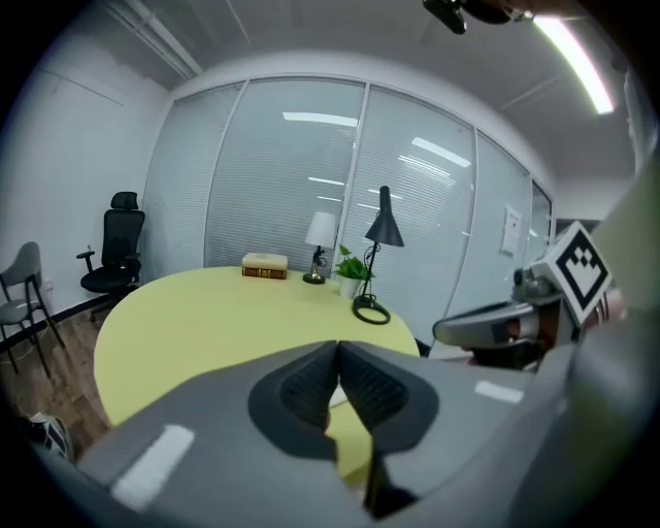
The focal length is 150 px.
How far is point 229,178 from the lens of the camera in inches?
38.94

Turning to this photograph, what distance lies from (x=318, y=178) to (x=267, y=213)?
0.438 metres

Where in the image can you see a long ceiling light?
[579,57]

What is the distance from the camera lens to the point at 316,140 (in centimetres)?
96.0

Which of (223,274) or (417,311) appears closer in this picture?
(223,274)

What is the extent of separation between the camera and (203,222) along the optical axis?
3.402 feet

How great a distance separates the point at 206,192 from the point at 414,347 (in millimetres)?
1628

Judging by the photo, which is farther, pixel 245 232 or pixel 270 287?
pixel 245 232

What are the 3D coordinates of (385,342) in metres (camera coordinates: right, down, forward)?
(0.148, 0.225, 0.399)

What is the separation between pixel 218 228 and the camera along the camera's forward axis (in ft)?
3.445

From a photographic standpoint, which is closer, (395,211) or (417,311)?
(395,211)

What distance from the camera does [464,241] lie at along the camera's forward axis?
3.585ft

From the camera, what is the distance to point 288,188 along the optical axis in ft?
3.337

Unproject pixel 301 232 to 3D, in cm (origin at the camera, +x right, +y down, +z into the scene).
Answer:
(-22.0, -21.8, 107.1)

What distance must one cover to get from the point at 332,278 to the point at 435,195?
1.034m

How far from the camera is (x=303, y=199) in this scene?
1034 millimetres

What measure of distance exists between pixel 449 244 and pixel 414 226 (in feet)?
1.206

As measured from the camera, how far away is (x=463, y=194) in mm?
1026
